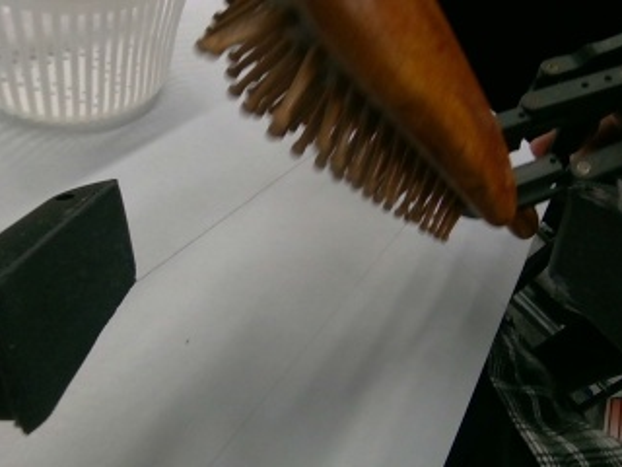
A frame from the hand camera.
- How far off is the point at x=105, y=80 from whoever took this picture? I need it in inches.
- Roughly 9.3in.
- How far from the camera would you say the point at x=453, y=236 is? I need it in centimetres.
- Roughly 36.2cm.
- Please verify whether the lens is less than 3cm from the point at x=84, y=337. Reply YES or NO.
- NO.
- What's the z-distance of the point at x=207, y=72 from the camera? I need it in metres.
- Roughly 0.328m.
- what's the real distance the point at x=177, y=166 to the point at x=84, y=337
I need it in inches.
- Roughly 8.4in.
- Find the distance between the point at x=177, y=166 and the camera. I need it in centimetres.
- Roughly 27.4cm.
